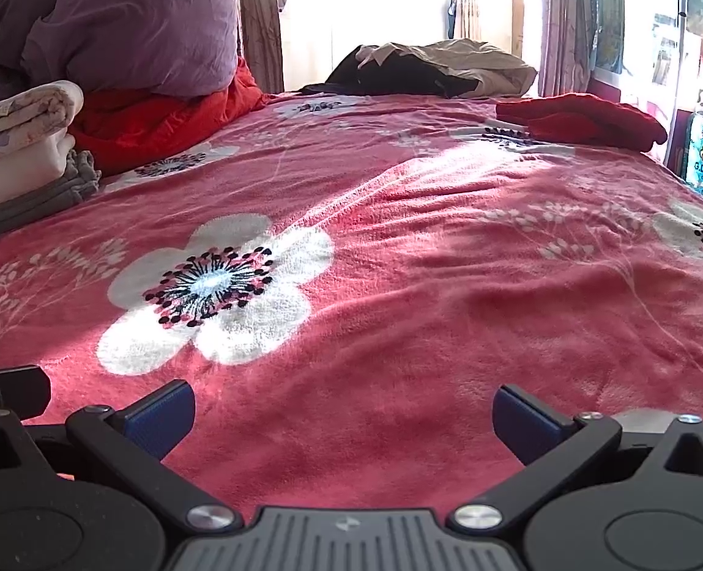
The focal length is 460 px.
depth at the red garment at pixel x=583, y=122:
743 millimetres.
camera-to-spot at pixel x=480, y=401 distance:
276 millimetres.
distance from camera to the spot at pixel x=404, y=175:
568 millimetres.
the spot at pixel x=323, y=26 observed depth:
3128 millimetres.
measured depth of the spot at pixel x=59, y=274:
420 millimetres.
